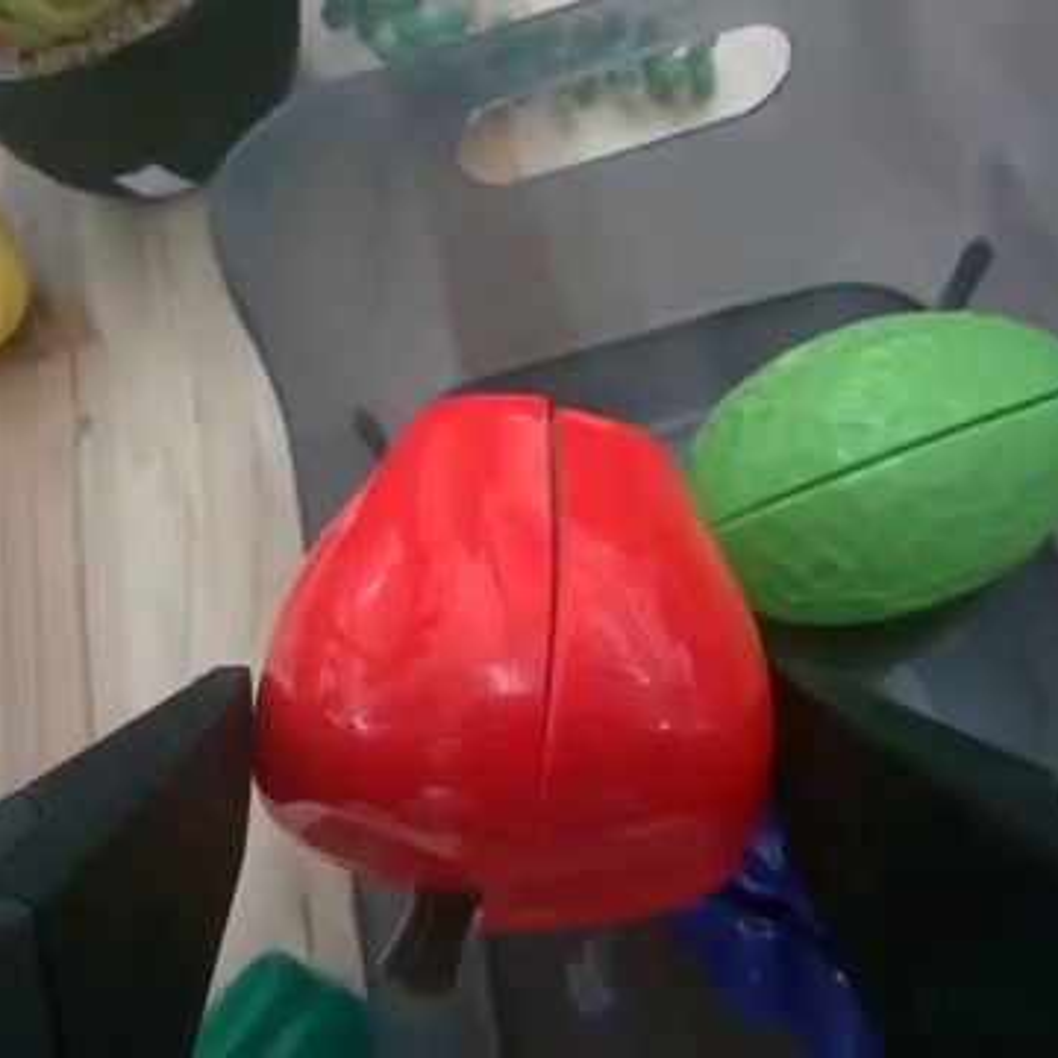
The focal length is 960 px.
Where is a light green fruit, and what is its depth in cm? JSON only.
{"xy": [897, 465], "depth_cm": 14.0}
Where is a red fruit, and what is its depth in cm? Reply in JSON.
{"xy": [509, 662], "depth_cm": 8.7}
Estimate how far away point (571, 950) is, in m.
0.168
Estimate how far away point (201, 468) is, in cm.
22.9
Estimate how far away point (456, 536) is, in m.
0.094
